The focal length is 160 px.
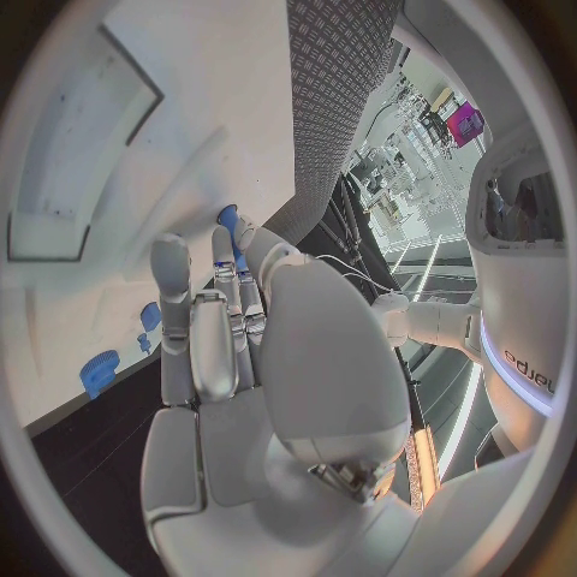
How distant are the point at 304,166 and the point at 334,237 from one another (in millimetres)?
499

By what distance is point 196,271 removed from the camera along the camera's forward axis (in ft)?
0.567

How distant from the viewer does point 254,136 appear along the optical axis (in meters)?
0.094

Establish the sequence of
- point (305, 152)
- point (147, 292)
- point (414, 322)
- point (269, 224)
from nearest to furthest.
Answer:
1. point (147, 292)
2. point (305, 152)
3. point (269, 224)
4. point (414, 322)

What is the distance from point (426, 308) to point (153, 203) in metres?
0.512

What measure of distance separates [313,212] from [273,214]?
0.203 m

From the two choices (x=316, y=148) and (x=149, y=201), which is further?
(x=316, y=148)

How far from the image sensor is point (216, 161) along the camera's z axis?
8.8cm

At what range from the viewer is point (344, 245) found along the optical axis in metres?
0.648

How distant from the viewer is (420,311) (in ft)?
1.086

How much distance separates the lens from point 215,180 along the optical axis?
0.100 metres

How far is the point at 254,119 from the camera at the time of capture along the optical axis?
3.20 inches

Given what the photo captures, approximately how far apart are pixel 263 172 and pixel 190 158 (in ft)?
0.256

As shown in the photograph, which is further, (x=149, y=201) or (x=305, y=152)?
(x=305, y=152)

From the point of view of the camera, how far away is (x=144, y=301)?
0.127m

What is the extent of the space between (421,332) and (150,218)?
0.513 metres

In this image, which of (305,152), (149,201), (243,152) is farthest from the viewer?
(305,152)

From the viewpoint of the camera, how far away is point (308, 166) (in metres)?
0.191

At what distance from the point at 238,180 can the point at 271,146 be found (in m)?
0.035

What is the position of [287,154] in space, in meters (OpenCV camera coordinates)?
(0.005, -0.105, 0.139)

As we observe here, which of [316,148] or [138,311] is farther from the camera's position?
[316,148]

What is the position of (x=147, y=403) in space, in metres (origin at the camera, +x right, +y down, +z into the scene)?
(-0.624, 0.425, 0.525)

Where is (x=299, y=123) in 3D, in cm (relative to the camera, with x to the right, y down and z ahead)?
(1.5, -11.4, 11.3)
